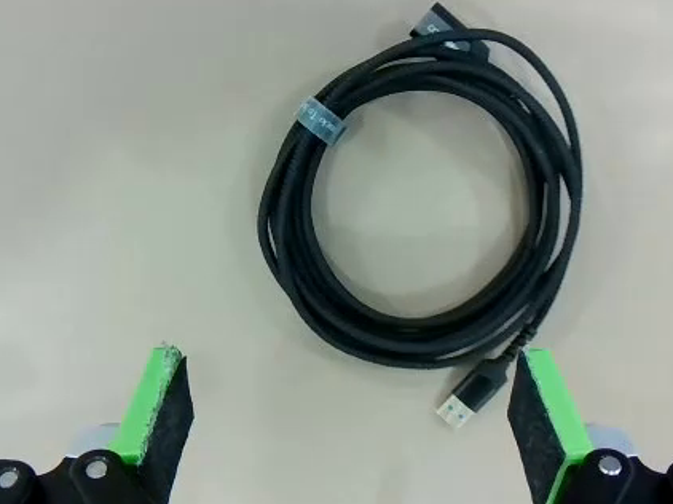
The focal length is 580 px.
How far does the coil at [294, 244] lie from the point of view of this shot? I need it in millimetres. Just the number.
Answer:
222
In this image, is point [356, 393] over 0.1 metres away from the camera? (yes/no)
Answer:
Yes
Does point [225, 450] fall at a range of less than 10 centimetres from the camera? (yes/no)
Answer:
No
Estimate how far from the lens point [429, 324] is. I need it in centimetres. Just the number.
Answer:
23.5
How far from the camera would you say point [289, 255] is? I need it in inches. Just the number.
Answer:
8.7
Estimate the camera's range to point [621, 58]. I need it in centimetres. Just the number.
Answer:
23.5
